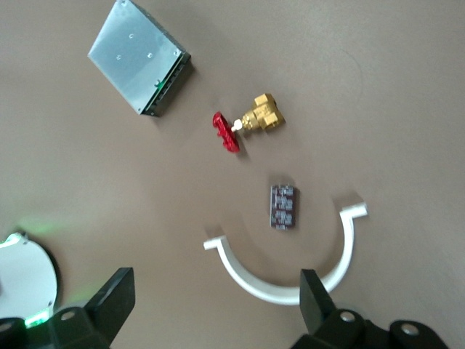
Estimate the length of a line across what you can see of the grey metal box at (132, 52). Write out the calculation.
Actual span ~ 13.0 cm
Edge pixels: (103, 24), (170, 89)
Span in pixels = sqrt((170 - 103)**2 + (89 - 24)**2) = 93 px
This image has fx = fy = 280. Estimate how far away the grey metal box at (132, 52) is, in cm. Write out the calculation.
Distance from the camera = focal length * actual span / span in pixels = 280 * 13.0 / 93 = 39.1 cm
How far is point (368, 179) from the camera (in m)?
0.300
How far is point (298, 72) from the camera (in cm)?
31.9
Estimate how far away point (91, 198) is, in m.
0.471
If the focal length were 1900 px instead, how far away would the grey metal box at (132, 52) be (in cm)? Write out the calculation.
Distance from the camera = focal length * actual span / span in pixels = 1900 * 13.0 / 93 = 265.6 cm
